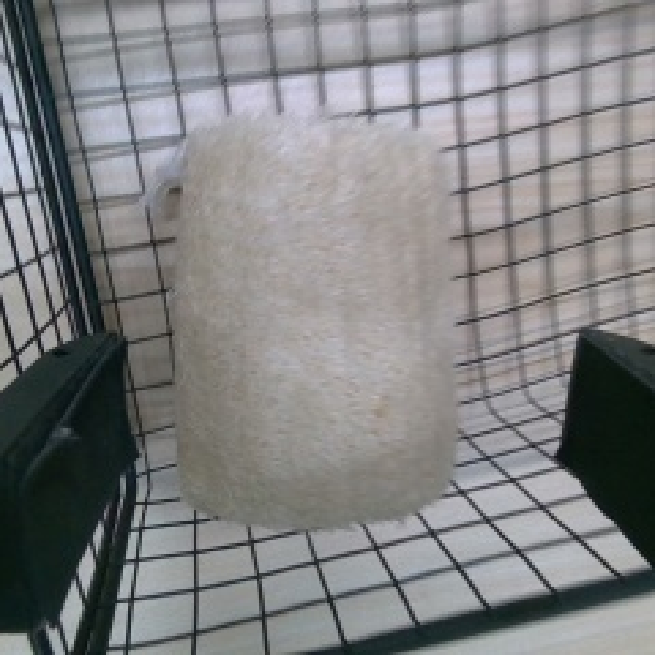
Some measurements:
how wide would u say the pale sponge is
Looks like 5.3 centimetres.
